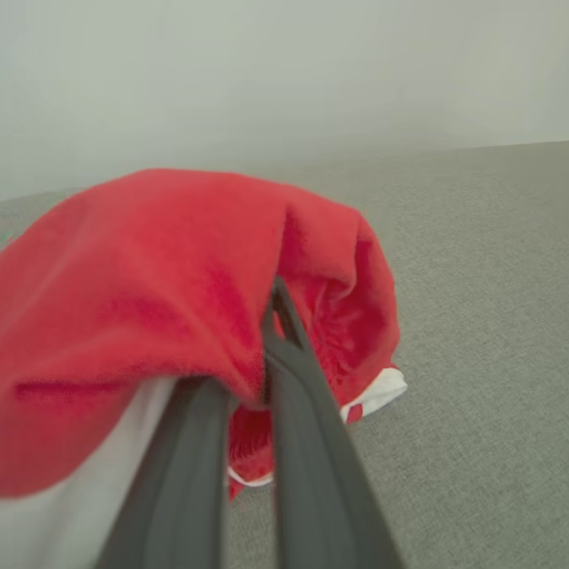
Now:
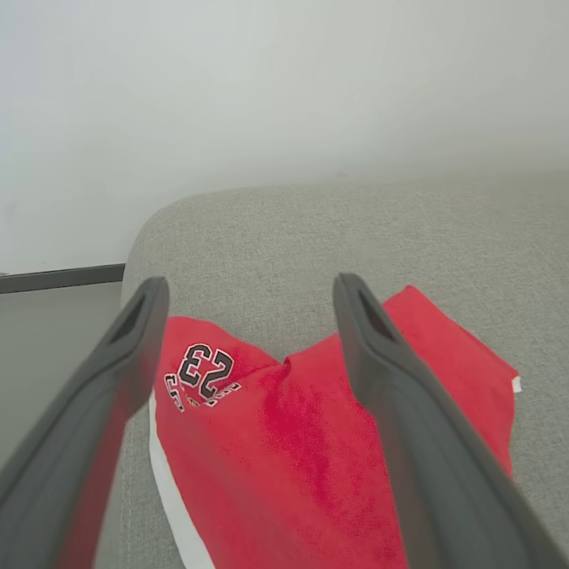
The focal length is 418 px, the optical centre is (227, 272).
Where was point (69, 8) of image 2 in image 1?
out of view
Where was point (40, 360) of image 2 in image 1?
out of view
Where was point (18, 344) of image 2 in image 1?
out of view
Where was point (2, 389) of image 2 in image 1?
out of view
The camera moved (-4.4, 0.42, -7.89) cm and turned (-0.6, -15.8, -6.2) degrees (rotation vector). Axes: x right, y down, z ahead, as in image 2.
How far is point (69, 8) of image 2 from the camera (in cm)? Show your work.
In image 1: out of view, so can't triangulate
Depth ≈ 43.7 cm
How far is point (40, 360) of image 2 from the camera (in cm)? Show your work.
In image 1: out of view, so can't triangulate
Depth ≈ 66.4 cm
